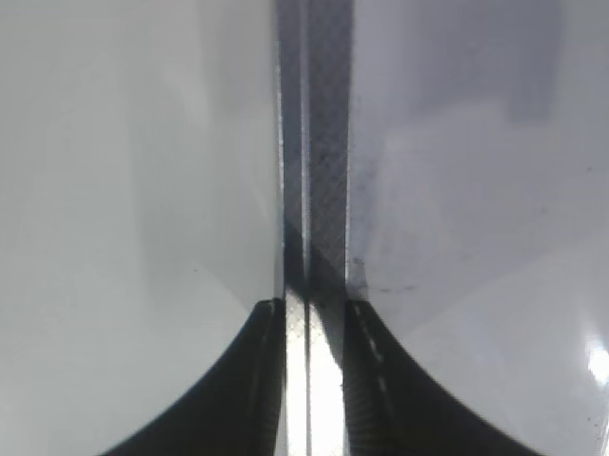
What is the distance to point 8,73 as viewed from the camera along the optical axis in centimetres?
10.3

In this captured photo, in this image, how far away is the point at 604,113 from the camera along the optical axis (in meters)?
0.11

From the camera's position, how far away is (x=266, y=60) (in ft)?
0.34

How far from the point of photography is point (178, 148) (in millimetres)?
110

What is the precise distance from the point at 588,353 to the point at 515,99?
0.08 metres

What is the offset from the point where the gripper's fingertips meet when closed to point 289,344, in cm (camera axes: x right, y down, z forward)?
(-0.6, 0.3, 0.2)

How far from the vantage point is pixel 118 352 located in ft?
0.42

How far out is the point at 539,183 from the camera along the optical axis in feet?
0.38

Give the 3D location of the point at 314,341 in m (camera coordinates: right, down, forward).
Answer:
(0.003, 0.034, 0.123)

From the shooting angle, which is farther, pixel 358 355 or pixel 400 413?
pixel 358 355

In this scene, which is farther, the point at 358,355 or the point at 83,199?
the point at 83,199

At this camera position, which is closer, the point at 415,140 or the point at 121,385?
the point at 415,140

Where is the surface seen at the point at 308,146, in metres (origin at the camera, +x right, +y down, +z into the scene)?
(0.001, -0.015, 0.107)

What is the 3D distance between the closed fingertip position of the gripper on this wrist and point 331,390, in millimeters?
20

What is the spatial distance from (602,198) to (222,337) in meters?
0.10

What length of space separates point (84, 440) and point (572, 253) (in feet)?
0.47

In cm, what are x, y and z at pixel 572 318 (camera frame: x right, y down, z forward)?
(7.2, 2.9, 12.7)

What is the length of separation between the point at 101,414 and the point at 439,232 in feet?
0.35

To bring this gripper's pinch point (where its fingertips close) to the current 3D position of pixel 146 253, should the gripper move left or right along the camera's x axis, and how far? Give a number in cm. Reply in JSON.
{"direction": "left", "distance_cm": 4.2}

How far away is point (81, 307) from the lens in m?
0.12

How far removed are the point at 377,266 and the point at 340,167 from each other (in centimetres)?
2.7

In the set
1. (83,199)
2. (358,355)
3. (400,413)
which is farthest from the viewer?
(83,199)

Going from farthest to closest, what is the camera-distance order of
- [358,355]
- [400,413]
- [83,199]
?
[83,199] > [358,355] > [400,413]

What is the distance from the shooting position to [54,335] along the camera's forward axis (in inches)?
4.90

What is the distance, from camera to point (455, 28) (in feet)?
0.33

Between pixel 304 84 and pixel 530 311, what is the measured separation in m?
0.08

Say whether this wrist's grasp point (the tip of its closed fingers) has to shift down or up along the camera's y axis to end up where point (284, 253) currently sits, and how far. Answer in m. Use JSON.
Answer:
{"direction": "up", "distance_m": 0.022}
